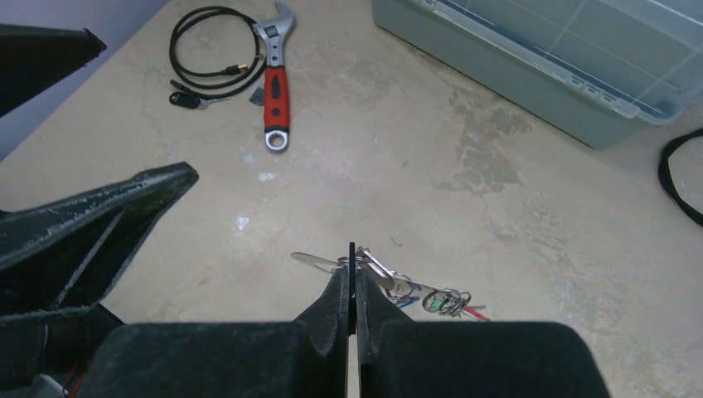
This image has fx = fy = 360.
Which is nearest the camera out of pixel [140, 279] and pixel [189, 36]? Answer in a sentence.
That would be pixel [140, 279].

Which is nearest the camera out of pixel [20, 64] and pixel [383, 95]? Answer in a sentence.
That would be pixel [20, 64].

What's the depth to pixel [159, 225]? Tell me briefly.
Estimated at 473 mm.

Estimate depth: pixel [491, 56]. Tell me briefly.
470 mm or so.

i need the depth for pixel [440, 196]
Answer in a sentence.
Pixel [440, 196] sits about 488 mm away.

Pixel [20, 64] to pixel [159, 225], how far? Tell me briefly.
Looks like 331 mm.

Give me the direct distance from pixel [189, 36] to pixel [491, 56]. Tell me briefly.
Looks like 457 mm.

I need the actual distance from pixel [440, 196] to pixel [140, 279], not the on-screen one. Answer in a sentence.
That's roughly 402 mm.

